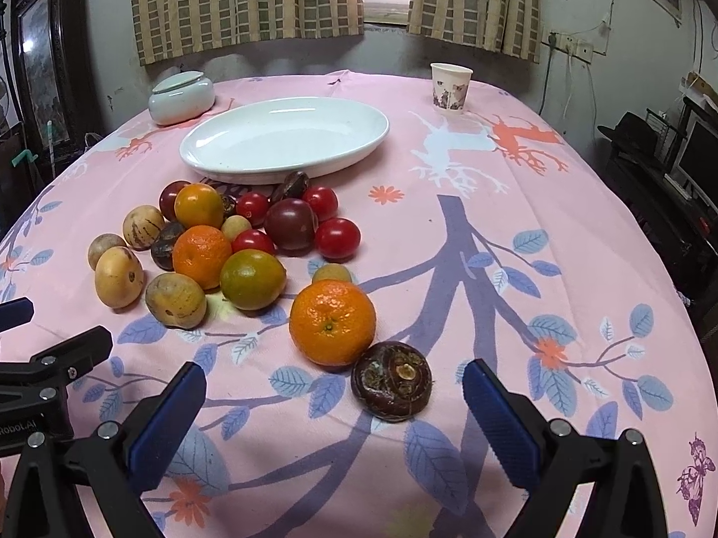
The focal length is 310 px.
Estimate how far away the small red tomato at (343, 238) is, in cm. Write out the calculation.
Actual size ≈ 3.2 cm
Opposite edges: (315, 238), (360, 238)
Size in the image = 360 − 315 = 45 px
Depth = focal length × actual size ÷ size in the image = 310 × 3.2 ÷ 45 = 22.0 cm
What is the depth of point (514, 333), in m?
0.178
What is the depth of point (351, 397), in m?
0.159
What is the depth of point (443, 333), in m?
0.183
